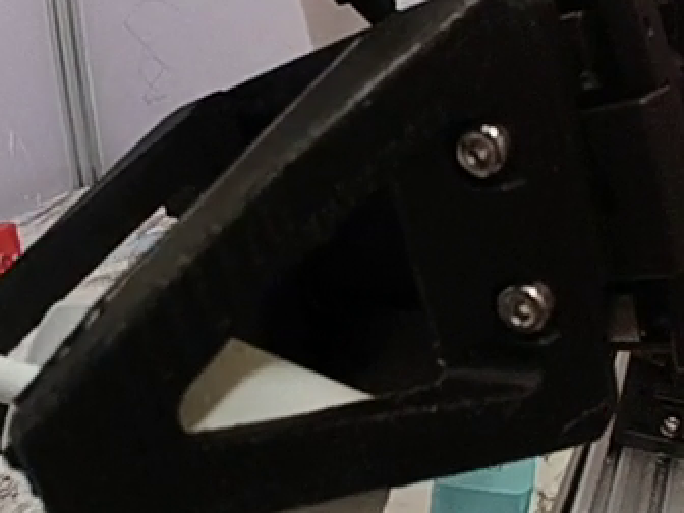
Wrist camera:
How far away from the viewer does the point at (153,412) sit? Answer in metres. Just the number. 0.064
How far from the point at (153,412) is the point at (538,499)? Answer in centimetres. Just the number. 31.4
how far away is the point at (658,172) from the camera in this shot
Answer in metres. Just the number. 0.092
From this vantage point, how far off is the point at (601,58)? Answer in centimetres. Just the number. 9.6
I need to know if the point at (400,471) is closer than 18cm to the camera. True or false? true
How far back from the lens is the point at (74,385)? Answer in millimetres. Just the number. 60
